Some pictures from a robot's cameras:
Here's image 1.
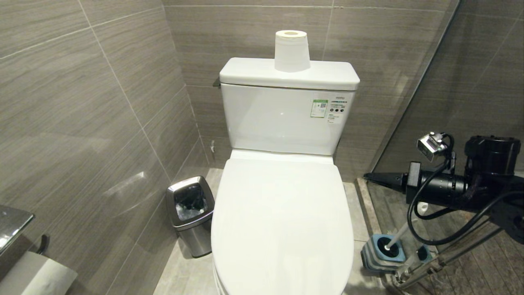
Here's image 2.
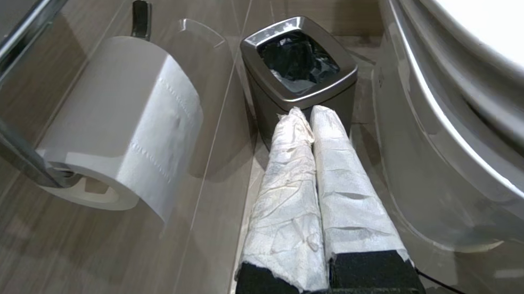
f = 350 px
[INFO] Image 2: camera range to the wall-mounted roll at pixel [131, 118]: 209 millimeters
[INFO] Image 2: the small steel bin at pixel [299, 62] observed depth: 715 millimeters
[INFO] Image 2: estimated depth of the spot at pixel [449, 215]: 589 millimeters
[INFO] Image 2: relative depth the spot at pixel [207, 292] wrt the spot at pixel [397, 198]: -184 millimeters
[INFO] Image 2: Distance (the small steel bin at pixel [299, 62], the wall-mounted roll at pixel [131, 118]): 553 millimeters
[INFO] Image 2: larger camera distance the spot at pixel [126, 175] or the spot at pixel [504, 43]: the spot at pixel [504, 43]
